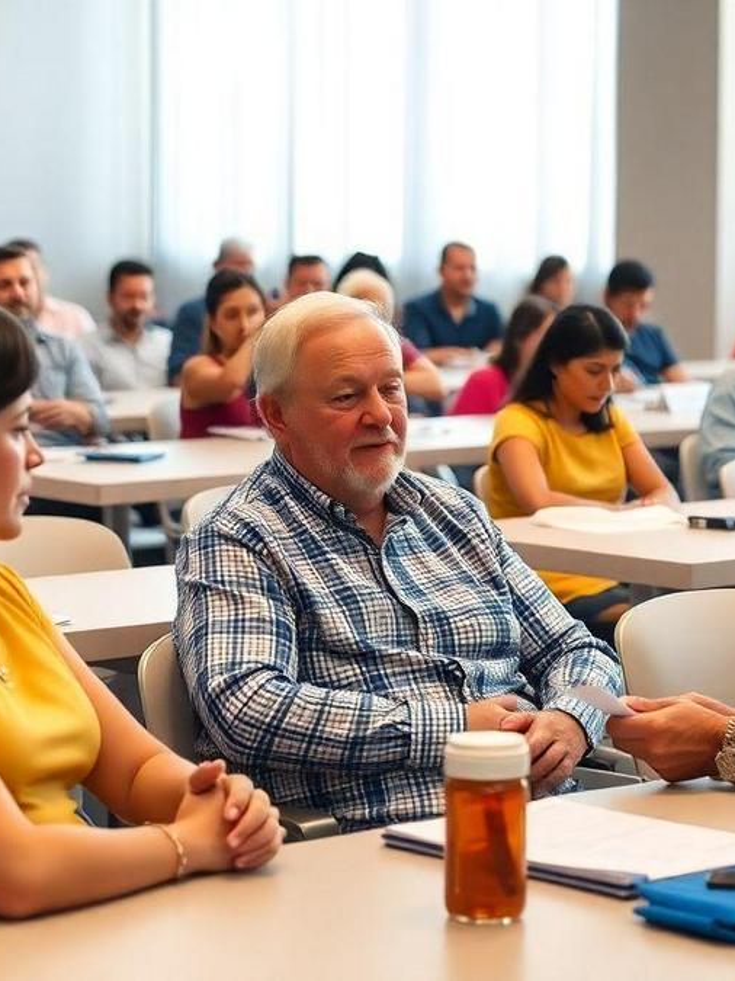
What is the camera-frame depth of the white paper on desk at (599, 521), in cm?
459.8
